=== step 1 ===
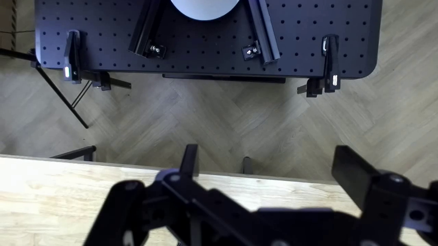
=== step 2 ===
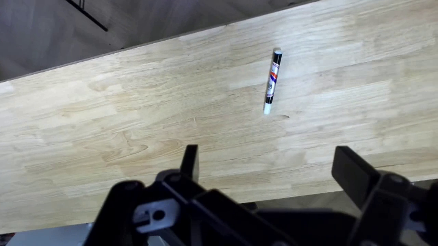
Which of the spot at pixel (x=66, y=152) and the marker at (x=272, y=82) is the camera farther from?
Measured from the camera, the farther of the spot at pixel (x=66, y=152) and the marker at (x=272, y=82) is the spot at pixel (x=66, y=152).

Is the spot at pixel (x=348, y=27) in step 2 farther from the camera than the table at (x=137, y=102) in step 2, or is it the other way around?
Depth comparison of the spot at pixel (x=348, y=27) in step 2 and the table at (x=137, y=102) in step 2: the farther is the table at (x=137, y=102) in step 2.

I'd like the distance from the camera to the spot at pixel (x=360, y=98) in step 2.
The camera is separated from the spot at pixel (x=360, y=98) in step 2 by 22.0 inches.

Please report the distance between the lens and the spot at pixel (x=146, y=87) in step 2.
The distance between the lens and the spot at pixel (x=146, y=87) in step 2 is 22.7 inches.

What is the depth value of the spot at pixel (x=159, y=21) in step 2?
The picture puts the spot at pixel (x=159, y=21) in step 2 at a depth of 45.5 inches.

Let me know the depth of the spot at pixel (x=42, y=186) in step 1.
The depth of the spot at pixel (x=42, y=186) in step 1 is 24.6 inches.

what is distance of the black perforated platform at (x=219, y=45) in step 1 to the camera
The depth at the black perforated platform at (x=219, y=45) in step 1 is 22.2 inches.

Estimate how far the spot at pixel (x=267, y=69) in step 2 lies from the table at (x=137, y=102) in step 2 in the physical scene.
The spot at pixel (x=267, y=69) in step 2 lies at a distance from the table at (x=137, y=102) in step 2 of about 12.3 inches.

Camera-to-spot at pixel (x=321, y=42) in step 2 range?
Seen from the camera, the spot at pixel (x=321, y=42) in step 2 lies at a depth of 19.7 inches.

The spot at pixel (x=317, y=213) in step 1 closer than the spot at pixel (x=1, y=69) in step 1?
yes

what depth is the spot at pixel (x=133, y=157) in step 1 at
The depth of the spot at pixel (x=133, y=157) in step 1 is 52.0 inches.

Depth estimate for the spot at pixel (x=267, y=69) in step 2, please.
The spot at pixel (x=267, y=69) in step 2 appears at a camera distance of 21.1 inches.

